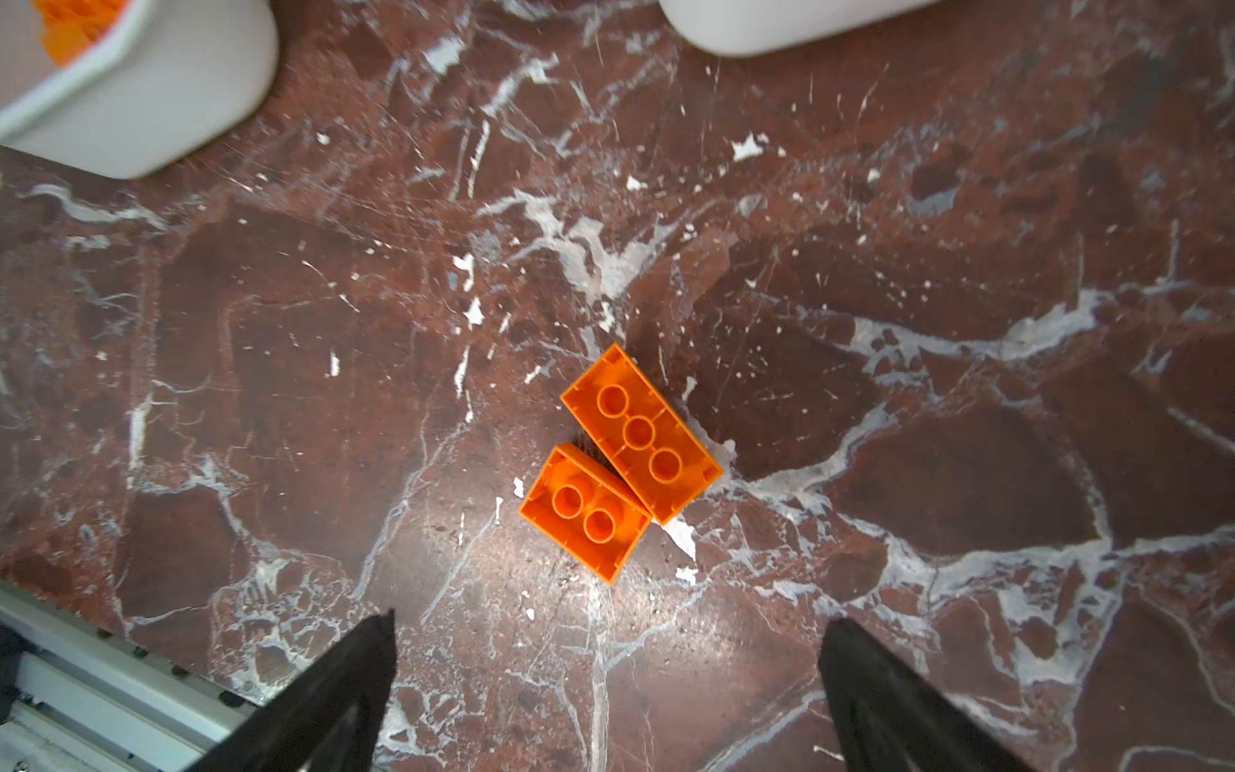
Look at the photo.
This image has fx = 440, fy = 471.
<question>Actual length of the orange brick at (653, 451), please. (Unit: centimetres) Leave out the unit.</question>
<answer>6.4</answer>
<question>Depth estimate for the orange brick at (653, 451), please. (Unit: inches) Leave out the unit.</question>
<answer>7.0</answer>
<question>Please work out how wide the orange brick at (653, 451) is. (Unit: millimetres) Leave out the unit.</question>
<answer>32</answer>
